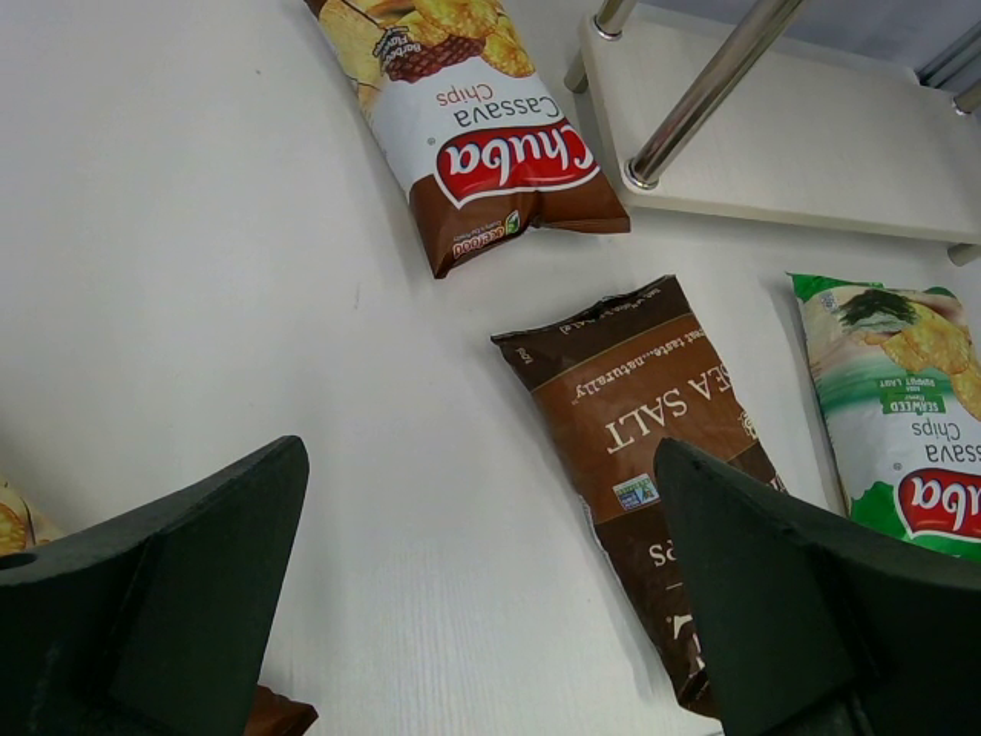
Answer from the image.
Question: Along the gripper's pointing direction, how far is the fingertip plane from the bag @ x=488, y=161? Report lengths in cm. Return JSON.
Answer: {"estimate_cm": 29.9}

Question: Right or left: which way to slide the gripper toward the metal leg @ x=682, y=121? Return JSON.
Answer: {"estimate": "right"}

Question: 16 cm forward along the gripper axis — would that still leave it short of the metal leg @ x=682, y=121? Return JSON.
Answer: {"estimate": true}

